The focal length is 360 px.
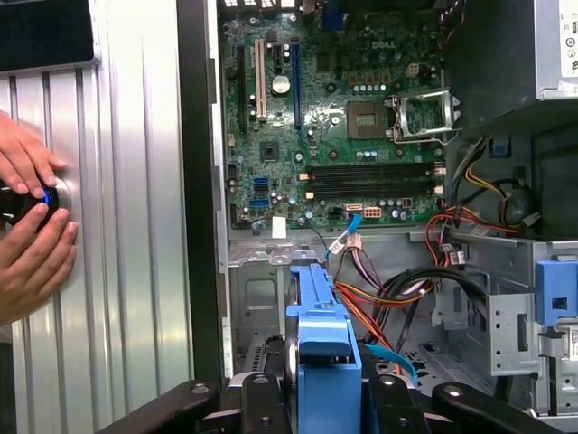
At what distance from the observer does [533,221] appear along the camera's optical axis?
1.318ft

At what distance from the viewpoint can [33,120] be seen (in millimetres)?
429

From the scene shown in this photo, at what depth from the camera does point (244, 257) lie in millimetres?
290

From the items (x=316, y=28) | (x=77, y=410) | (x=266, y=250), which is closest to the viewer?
(x=266, y=250)

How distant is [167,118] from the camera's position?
0.428 meters

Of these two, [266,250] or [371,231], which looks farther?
[371,231]

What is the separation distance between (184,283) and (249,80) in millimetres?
249

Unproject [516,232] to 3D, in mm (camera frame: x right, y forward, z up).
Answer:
(251, 391, -13)

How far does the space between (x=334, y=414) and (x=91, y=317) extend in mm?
412

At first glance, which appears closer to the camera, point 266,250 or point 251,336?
point 266,250

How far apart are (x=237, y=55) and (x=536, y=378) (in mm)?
414

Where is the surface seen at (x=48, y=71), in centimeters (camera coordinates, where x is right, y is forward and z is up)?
(-29.1, 42.8, 18.1)

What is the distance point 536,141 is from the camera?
0.408 meters

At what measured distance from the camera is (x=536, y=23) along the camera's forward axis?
0.859ft

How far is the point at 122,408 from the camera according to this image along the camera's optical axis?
433mm

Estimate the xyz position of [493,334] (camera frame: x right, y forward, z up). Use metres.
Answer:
(0.154, 0.265, -0.085)

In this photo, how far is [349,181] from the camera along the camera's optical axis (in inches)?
15.96

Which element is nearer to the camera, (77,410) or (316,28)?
(316,28)

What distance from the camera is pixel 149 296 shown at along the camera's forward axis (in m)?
0.431

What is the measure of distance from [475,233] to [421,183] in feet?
0.261

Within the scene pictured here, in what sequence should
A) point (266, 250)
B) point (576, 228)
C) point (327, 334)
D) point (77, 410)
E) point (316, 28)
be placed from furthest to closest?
1. point (77, 410)
2. point (316, 28)
3. point (576, 228)
4. point (266, 250)
5. point (327, 334)

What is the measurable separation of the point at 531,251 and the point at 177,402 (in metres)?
0.272
